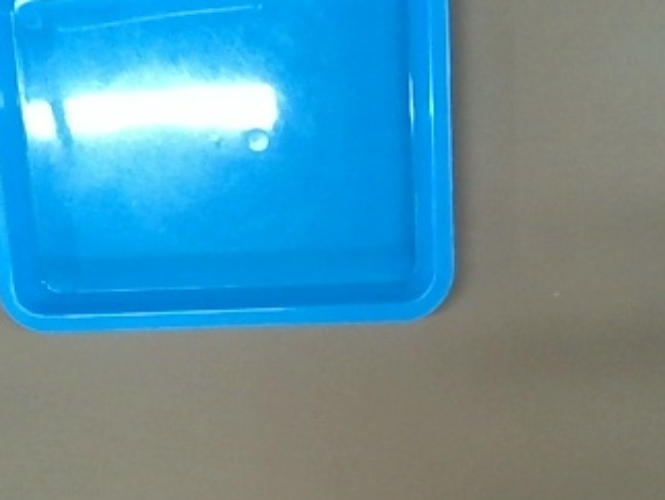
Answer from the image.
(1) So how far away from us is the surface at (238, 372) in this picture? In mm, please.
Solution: 613 millimeters
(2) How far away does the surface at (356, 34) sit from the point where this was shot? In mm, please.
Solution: 575 millimeters
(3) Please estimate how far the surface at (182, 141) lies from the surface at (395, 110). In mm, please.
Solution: 156 millimeters
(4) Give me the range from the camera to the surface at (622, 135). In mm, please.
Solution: 573 millimeters
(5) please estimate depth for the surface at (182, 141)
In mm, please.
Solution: 593 millimeters
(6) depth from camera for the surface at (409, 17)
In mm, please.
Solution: 568 millimeters
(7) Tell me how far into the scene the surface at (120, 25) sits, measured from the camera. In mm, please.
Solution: 586 millimeters
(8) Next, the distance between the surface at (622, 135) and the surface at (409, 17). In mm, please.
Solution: 173 millimeters
